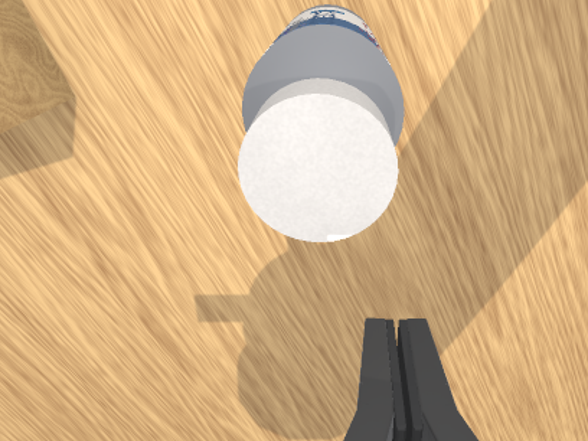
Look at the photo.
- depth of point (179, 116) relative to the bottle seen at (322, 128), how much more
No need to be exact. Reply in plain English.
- Roughly 13 centimetres farther from the camera.
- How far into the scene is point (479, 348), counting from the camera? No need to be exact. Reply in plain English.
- Its depth is about 27 centimetres.
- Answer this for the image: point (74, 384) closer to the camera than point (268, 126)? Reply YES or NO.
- NO
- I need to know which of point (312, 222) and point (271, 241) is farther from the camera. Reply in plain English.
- Looks like point (271, 241).
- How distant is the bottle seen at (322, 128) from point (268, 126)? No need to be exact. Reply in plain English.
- 1 centimetre
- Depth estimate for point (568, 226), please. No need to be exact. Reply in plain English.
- I'd say 23 centimetres.
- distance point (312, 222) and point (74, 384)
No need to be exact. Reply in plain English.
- Looks like 27 centimetres.
